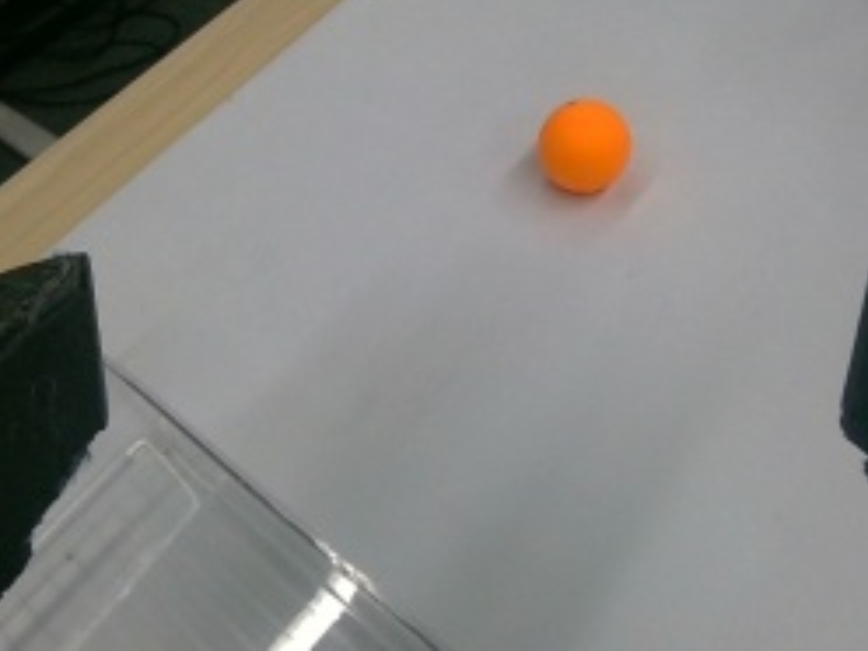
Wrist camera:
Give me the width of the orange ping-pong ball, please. ~3.9 centimetres
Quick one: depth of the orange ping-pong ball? ~32.1 centimetres
